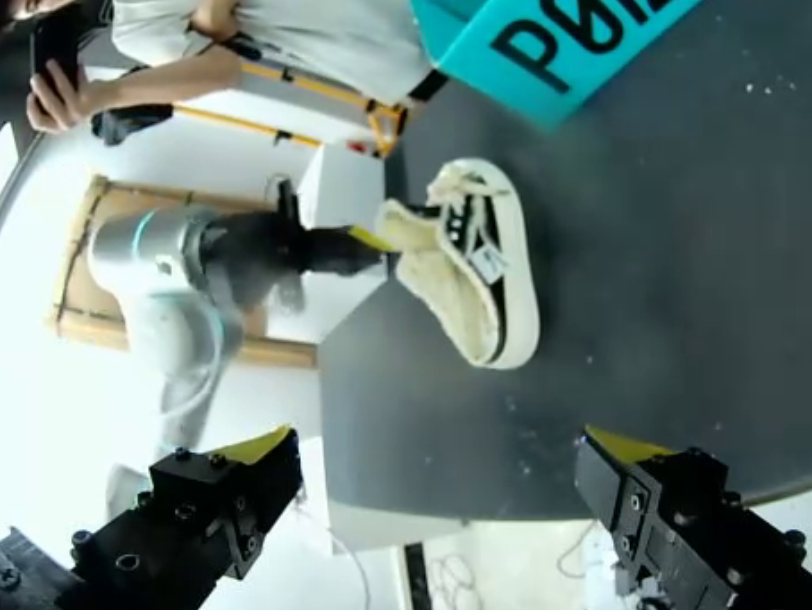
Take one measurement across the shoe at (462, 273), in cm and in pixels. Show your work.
True span ≈ 12.7 cm
Edge pixels: (414, 294), (526, 247)
Span in pixels = √((526 - 414)² + (294 - 247)²) = 121 px
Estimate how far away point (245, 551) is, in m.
0.069
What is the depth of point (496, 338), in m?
0.341
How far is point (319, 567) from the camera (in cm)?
136.4
